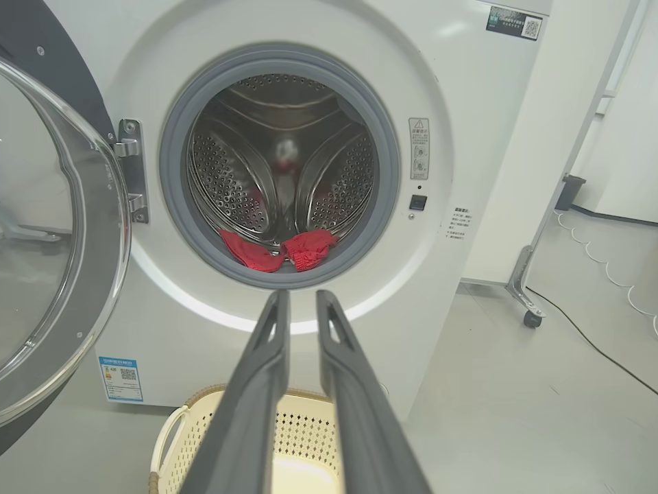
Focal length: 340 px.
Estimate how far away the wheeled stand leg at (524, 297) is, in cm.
109.4
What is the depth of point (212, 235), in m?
0.49
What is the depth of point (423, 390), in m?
0.73
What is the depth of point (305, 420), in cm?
51.0
